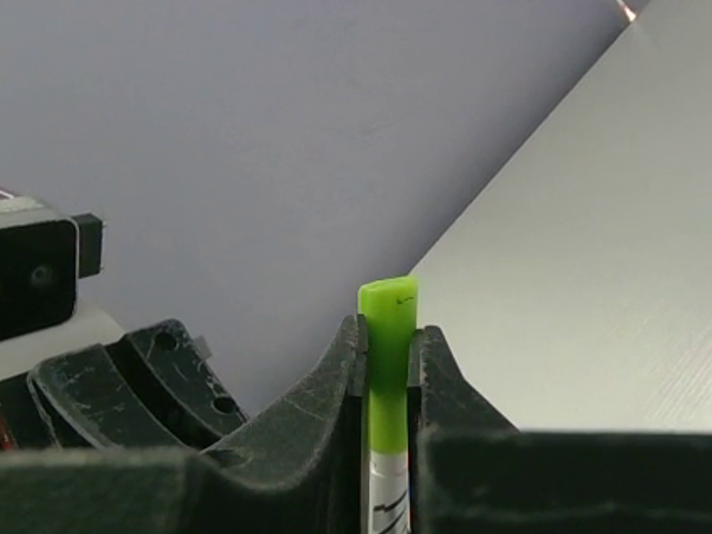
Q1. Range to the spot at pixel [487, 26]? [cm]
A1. 83.2

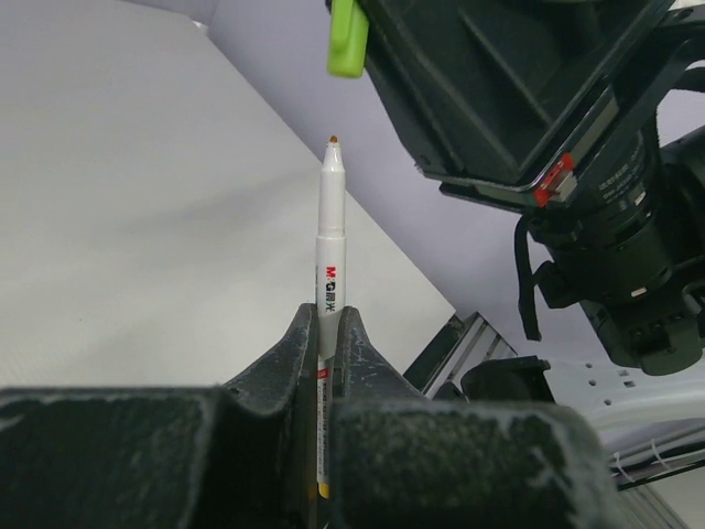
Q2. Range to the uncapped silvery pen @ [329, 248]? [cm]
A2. 13.5

